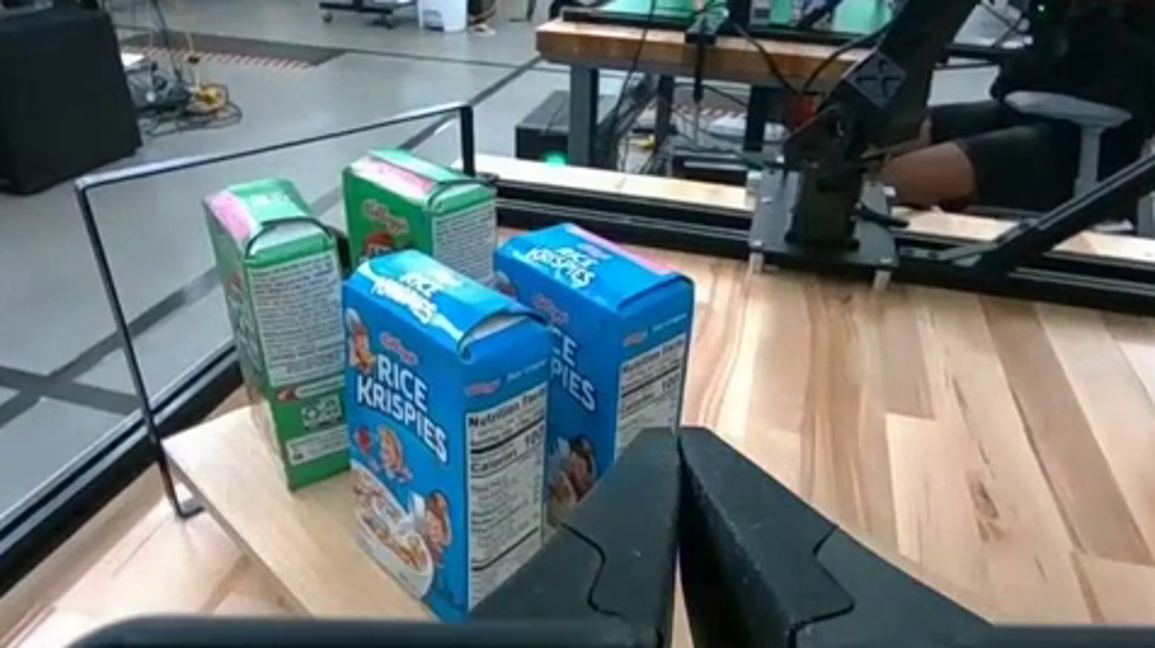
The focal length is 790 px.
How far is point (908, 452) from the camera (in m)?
0.478
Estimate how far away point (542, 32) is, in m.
1.608
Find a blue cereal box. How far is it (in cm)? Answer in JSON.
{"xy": [447, 345], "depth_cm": 24.9}
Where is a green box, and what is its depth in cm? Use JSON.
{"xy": [275, 246], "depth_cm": 30.5}
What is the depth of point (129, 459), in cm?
42.2
